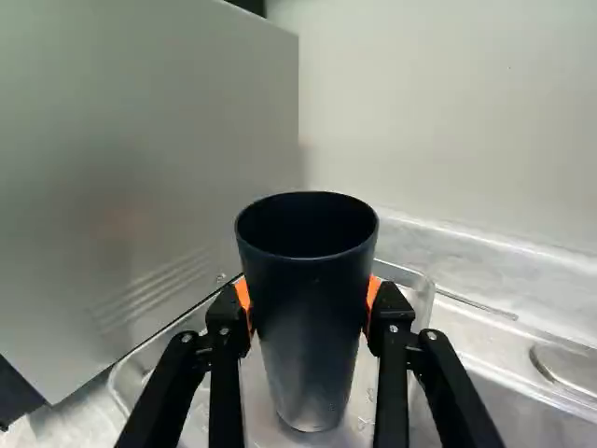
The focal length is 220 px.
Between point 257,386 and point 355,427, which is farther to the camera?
point 257,386

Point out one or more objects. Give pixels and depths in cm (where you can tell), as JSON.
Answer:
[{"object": "dark cup", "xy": [310, 355]}, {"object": "tray", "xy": [417, 283], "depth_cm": 32.5}]

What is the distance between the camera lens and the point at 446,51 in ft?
0.870

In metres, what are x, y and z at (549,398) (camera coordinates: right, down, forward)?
(0.239, 0.163, 0.207)

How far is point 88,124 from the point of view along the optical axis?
142 millimetres

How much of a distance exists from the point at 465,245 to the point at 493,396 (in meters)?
0.177

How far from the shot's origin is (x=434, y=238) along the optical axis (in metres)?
0.330

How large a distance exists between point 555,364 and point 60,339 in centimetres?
46.4

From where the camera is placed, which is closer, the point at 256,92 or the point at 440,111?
the point at 256,92

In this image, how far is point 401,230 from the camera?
352mm

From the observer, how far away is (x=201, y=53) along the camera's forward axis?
18.9 cm

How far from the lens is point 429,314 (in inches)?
10.71

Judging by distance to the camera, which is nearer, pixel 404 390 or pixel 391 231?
pixel 404 390

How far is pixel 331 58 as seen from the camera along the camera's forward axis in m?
0.334

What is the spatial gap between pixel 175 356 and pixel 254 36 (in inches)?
11.36

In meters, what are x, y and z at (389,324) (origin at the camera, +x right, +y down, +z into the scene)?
(0.045, 0.050, 0.121)

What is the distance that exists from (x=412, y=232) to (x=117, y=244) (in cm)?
35.7

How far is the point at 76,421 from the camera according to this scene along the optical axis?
18.1 centimetres
